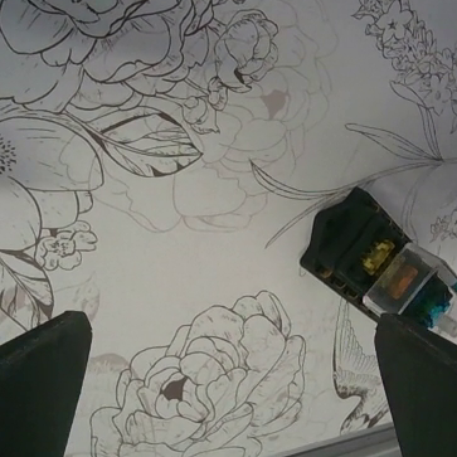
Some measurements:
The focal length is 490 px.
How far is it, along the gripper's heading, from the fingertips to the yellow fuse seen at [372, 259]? 8cm
